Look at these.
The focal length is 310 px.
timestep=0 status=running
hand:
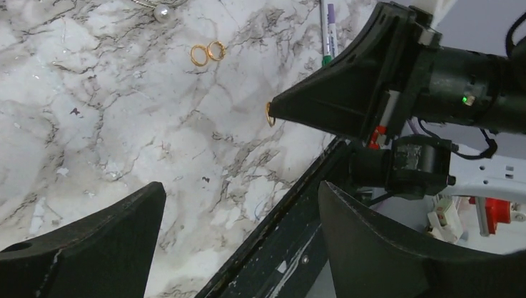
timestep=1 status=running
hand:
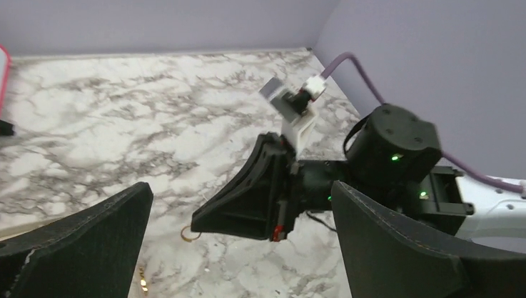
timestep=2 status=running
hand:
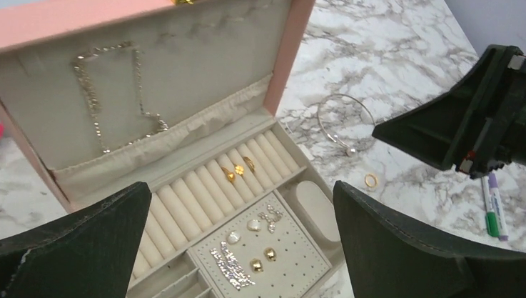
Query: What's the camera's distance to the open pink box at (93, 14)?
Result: 14.7 centimetres.
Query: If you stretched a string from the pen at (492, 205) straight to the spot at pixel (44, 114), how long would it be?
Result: 63.9 centimetres.
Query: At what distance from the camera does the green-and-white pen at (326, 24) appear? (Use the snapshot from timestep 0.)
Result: 47.1 centimetres.
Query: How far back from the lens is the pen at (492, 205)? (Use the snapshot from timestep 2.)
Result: 53.1 centimetres.
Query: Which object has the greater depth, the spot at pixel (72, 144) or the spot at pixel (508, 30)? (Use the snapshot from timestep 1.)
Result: The spot at pixel (508, 30).
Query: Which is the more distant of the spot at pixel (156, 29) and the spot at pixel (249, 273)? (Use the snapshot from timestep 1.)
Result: The spot at pixel (156, 29).
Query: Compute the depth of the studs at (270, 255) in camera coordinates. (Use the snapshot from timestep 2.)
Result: 29.6 centimetres.
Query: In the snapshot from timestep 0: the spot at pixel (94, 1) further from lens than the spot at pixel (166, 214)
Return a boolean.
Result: False
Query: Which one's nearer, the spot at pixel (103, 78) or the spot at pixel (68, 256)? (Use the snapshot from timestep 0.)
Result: The spot at pixel (68, 256).
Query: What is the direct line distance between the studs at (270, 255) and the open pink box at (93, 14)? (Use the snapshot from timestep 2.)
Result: 24.1 centimetres.
